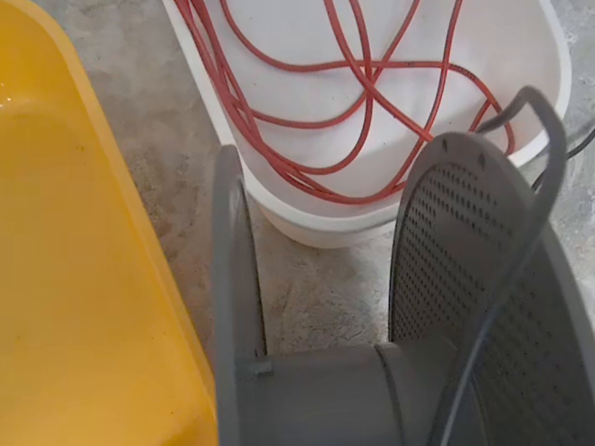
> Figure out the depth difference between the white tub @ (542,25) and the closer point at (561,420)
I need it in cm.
17.0
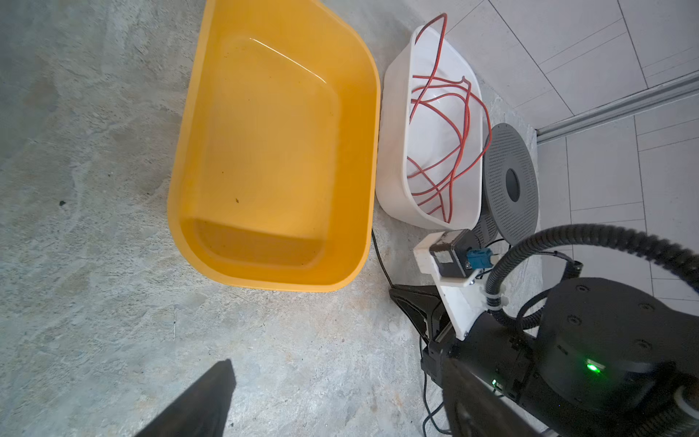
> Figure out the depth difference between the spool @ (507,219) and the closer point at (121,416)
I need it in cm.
21.5
